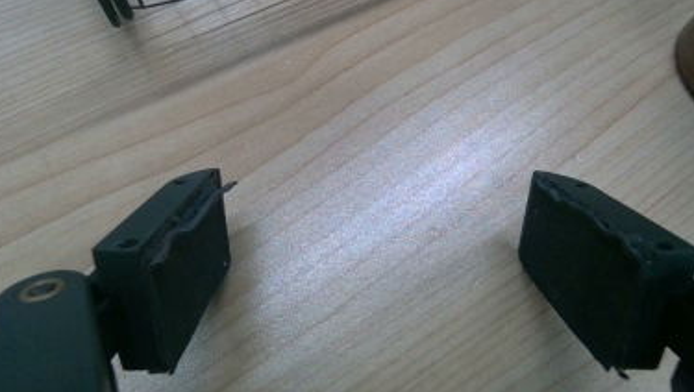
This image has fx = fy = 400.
> what depth is the surface at 293,189 at
4.4 in
> in the picture how much farther away the surface at 400,0 is than the surface at 243,383
2.2 in
> How far is the surface at 496,23 to the surface at 400,0?
1.4 in
> Please give distance of the surface at 150,383 from the surface at 578,379.
3.9 in
> the depth at the surface at 578,379?
3.6 in
> does the surface at 150,383 exceed 7 in in distance from the camera
Nope
> Depth reading at the surface at 384,302?
3.9 in
> Can you tell how far the surface at 496,23 is from the camera?
5.6 in
